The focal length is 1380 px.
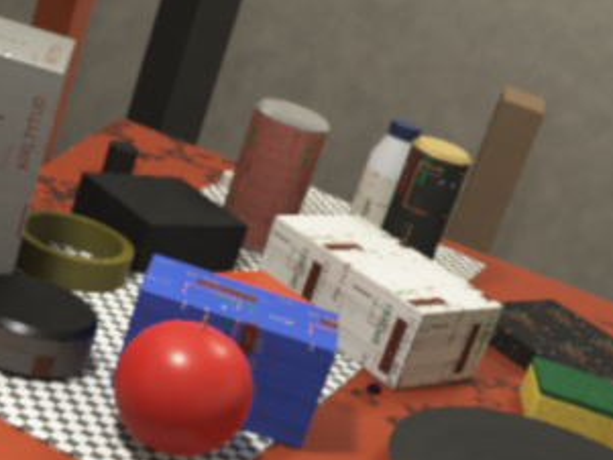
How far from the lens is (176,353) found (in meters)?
0.781

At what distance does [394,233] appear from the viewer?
3.912 feet

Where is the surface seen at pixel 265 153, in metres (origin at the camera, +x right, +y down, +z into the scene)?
(-0.034, -0.064, 1.163)

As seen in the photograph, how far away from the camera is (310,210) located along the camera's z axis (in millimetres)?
1361

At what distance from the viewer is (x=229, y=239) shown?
1.109m

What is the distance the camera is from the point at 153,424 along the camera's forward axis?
0.779 meters

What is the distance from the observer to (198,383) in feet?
2.544

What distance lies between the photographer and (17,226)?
88.8 cm

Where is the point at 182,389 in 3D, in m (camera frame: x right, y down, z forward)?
(-0.070, 0.090, 0.773)

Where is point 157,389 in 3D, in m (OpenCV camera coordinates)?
(-0.084, 0.090, 0.774)

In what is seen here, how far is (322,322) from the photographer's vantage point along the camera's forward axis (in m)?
0.891

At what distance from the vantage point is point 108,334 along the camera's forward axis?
941 mm
